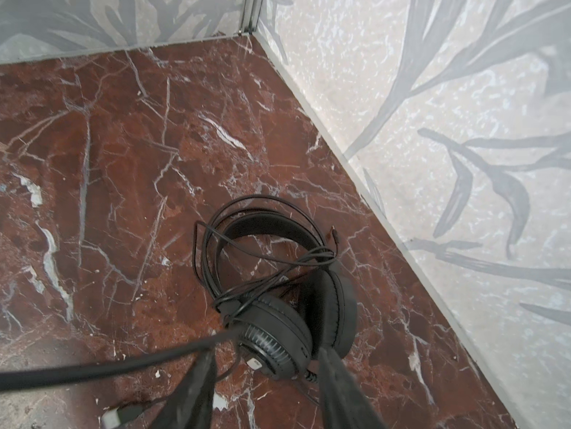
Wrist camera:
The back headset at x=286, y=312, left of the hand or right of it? right
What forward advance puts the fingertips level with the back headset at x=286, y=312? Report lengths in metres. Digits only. 0.12
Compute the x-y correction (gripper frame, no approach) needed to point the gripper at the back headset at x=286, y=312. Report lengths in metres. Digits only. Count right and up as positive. (0.03, -0.10)
